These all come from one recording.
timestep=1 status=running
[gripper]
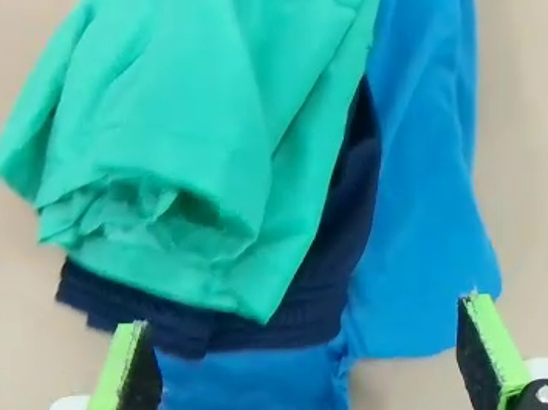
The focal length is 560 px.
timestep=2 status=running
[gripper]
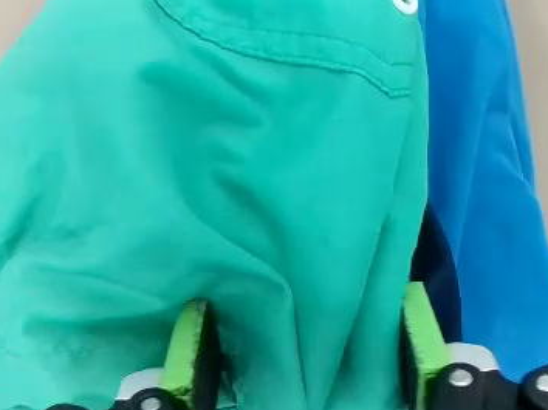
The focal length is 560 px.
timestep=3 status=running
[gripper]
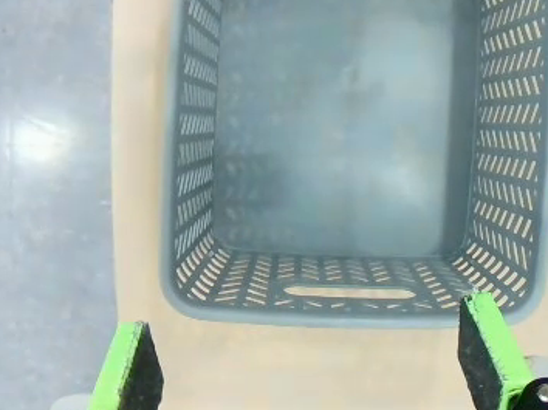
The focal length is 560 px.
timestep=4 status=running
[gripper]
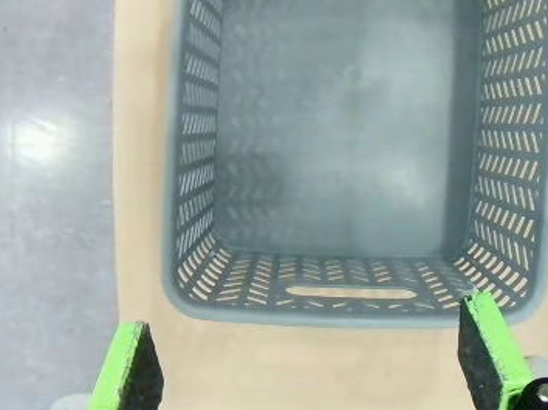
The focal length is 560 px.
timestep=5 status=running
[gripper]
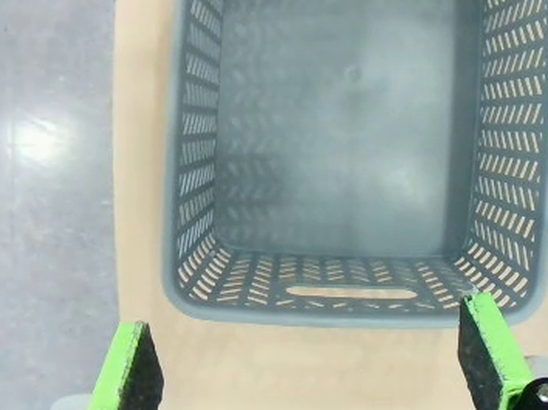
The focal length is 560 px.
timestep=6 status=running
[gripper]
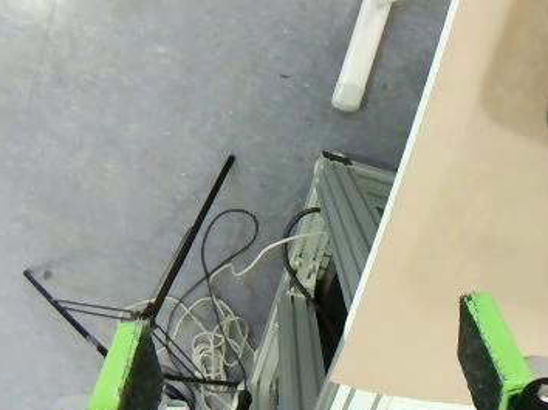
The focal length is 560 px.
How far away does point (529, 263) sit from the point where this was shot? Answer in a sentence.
Its depth is about 0.363 metres.
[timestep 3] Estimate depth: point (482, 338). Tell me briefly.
Close to 0.118 metres.
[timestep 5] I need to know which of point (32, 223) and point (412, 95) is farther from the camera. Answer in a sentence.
My answer is point (32, 223).
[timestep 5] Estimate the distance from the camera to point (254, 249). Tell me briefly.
Roughly 0.431 metres from the viewpoint.
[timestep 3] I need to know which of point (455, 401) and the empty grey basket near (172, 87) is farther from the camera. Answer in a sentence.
That's point (455, 401).
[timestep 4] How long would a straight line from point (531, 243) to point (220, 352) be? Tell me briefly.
Straight line: 0.262 metres.
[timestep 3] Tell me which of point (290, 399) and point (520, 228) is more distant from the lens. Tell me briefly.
Probably point (290, 399).
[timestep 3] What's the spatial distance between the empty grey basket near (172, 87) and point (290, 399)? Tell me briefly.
Close to 0.287 metres.
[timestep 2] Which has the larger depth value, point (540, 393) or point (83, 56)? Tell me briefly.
Farther: point (83, 56)
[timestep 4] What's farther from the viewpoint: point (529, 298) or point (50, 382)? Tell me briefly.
point (50, 382)
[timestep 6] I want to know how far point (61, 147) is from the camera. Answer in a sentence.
It's roughly 1.220 metres from the lens.
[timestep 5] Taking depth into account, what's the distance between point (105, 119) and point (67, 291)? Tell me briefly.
~0.451 metres
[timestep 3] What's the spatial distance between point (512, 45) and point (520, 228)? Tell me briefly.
Looks like 0.123 metres.
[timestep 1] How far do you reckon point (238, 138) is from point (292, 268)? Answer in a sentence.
That's roughly 0.066 metres.
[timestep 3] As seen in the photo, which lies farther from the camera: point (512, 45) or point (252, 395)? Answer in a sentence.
That would be point (252, 395).
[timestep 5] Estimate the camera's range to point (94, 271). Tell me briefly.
Maybe 1.357 metres.
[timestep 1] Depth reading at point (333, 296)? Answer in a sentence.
Its depth is about 0.278 metres.
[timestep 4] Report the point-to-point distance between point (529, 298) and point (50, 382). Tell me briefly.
Straight line: 1.420 metres.
